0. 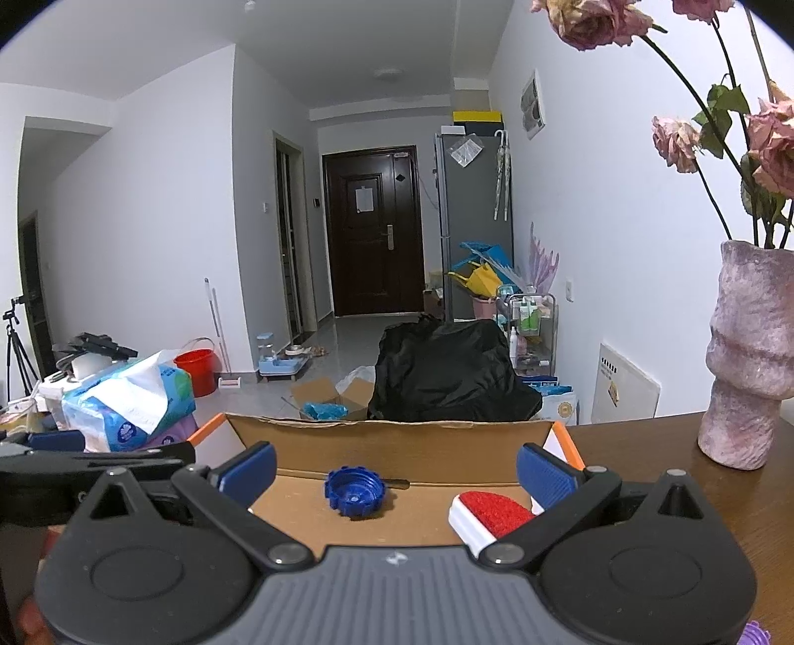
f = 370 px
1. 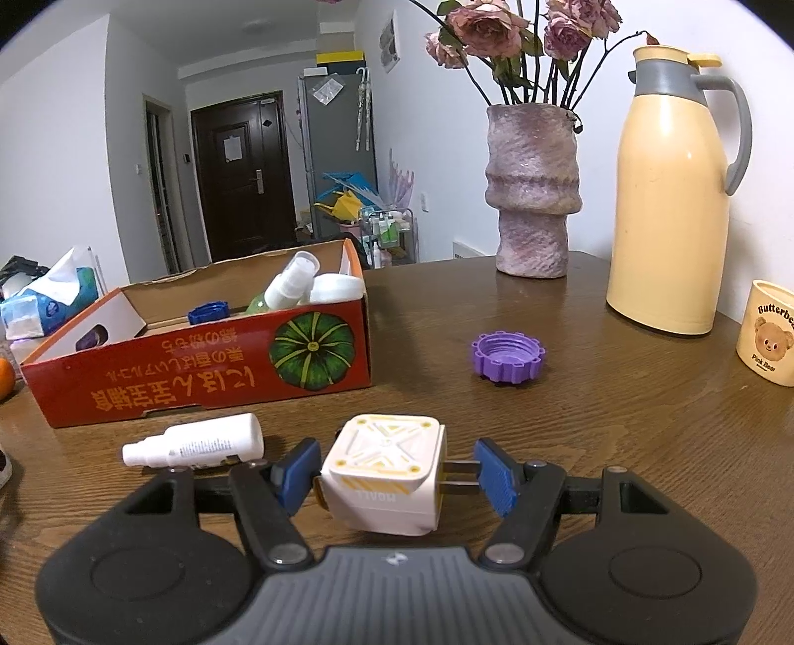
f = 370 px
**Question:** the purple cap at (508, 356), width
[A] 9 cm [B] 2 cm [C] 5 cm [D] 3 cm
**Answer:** [C]

